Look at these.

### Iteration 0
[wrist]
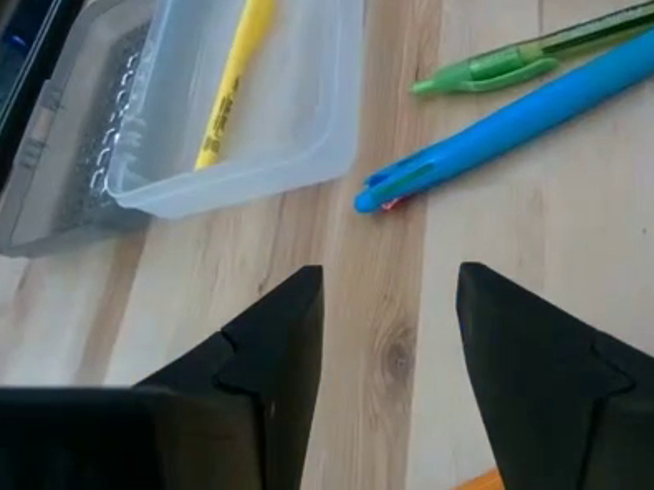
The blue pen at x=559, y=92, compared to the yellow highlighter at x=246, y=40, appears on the right side in the image.

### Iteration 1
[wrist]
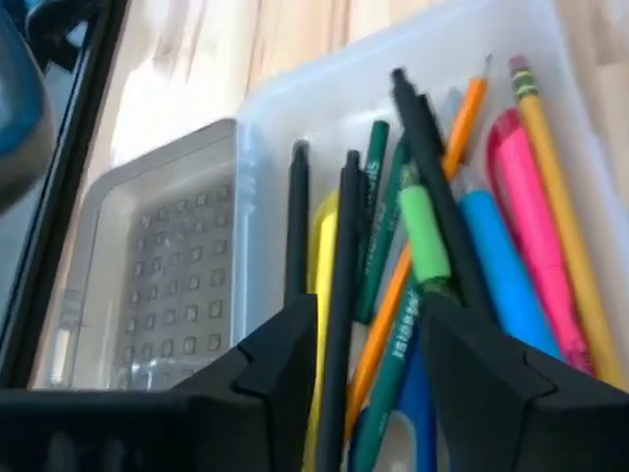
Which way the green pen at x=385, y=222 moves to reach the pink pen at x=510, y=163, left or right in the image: right.
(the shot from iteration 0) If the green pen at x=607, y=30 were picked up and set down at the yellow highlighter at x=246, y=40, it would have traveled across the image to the left.
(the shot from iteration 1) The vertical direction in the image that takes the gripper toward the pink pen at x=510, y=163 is up.
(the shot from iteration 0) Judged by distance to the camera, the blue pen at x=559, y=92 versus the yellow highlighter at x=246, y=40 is closer.
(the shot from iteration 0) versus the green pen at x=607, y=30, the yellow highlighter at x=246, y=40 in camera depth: farther
